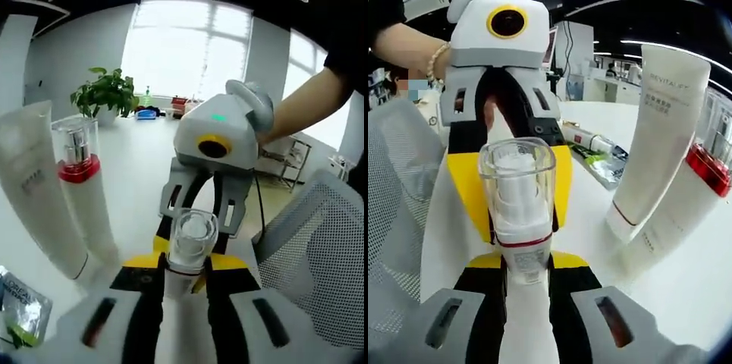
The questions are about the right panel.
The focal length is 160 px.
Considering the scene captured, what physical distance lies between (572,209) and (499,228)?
144mm

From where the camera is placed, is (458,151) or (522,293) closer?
(458,151)

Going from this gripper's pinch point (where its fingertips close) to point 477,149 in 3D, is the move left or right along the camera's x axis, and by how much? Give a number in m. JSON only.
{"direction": "left", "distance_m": 0.033}

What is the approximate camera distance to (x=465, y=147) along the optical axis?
0.252 feet

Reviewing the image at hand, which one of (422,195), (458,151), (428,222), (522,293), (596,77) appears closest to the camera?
(458,151)

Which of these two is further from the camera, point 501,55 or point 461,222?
point 461,222

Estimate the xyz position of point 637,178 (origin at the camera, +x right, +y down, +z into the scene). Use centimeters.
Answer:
(7.7, -0.3, 12.7)

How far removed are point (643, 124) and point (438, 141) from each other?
394 mm

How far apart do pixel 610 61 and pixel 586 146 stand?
221.44 inches

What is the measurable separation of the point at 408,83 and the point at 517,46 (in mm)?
695

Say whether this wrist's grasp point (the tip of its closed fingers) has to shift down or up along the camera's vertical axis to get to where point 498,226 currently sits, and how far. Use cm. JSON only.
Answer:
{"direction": "up", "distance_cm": 3.7}

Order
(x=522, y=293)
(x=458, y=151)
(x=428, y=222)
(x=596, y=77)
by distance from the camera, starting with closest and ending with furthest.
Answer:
(x=458, y=151)
(x=522, y=293)
(x=428, y=222)
(x=596, y=77)

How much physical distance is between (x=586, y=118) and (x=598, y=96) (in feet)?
11.527

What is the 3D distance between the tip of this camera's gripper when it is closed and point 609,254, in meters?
0.078

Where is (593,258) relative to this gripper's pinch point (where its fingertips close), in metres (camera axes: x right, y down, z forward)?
(0.053, 0.023, 0.020)

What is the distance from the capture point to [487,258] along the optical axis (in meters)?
0.089

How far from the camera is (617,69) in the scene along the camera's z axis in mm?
3773

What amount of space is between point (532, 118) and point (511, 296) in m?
0.147

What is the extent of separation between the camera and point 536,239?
0.227 feet

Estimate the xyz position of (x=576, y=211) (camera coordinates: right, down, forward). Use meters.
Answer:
(0.034, 0.036, 0.196)

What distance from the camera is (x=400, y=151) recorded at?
0.191 m

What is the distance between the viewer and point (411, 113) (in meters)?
0.225

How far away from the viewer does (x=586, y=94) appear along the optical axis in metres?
3.312

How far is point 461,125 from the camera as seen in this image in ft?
0.259

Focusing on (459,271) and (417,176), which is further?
(417,176)

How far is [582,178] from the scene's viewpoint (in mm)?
246

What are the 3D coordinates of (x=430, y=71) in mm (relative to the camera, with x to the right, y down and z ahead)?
(-141, -140, 121)
